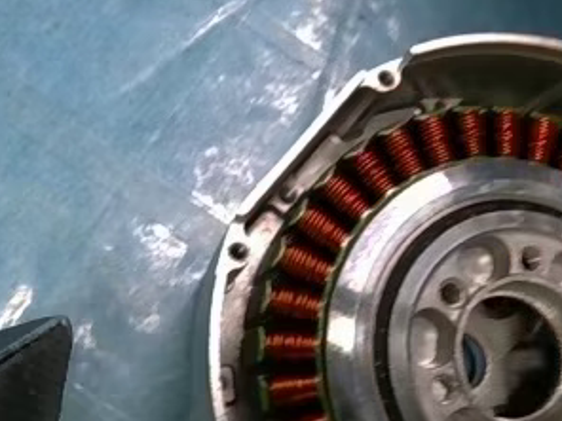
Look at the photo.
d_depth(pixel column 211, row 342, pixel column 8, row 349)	2 centimeters
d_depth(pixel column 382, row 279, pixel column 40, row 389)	2 centimeters
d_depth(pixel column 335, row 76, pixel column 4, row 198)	2 centimeters
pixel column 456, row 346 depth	11 centimeters
